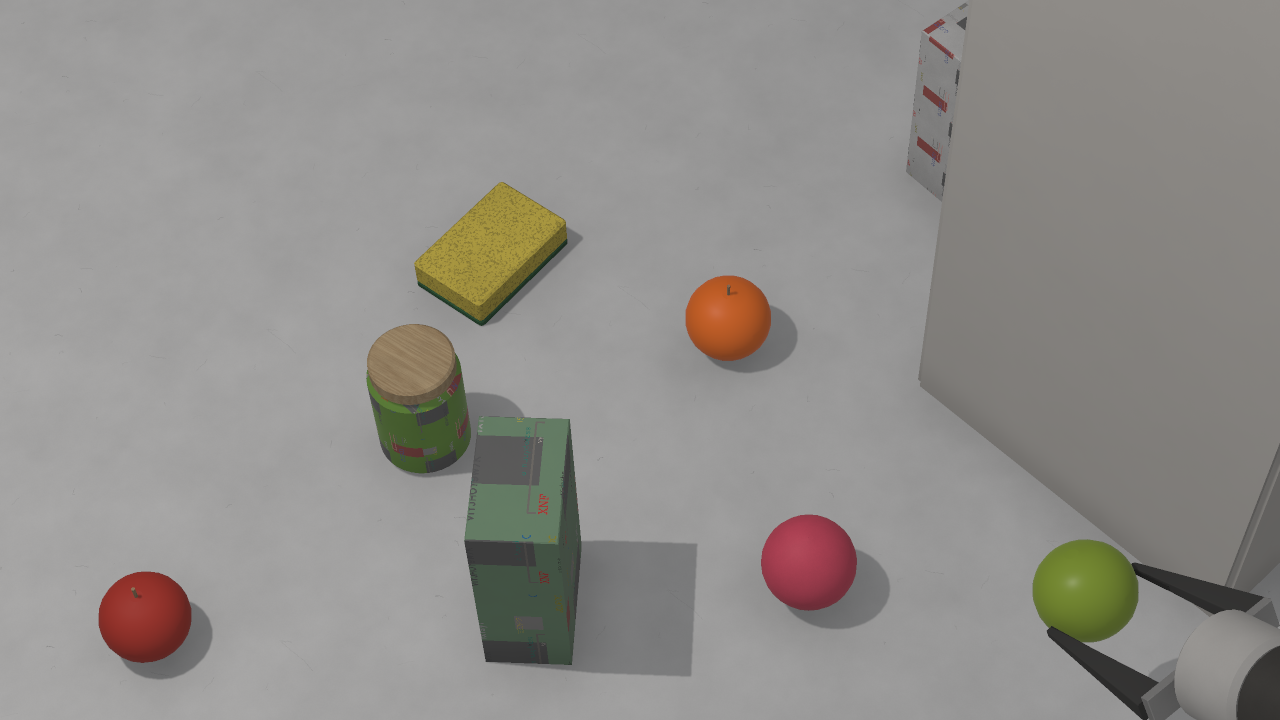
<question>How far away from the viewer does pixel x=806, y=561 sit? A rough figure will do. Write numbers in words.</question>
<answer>One hundred forty-nine centimetres.</answer>
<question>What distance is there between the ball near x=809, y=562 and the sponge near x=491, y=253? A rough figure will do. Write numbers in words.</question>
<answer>Thirty-eight centimetres.</answer>
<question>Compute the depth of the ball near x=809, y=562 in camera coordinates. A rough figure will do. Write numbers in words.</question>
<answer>One hundred forty-nine centimetres.</answer>
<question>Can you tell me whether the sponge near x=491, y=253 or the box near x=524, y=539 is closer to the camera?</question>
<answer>The box.</answer>
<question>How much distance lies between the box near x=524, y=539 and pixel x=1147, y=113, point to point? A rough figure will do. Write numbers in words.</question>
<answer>Forty-six centimetres.</answer>
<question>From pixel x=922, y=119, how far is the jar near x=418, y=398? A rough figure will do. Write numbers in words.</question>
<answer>Forty-seven centimetres.</answer>
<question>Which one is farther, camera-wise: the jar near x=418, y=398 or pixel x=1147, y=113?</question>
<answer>The jar near x=418, y=398.</answer>
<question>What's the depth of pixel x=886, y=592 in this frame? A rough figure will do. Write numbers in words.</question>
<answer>One hundred fifty-four centimetres.</answer>
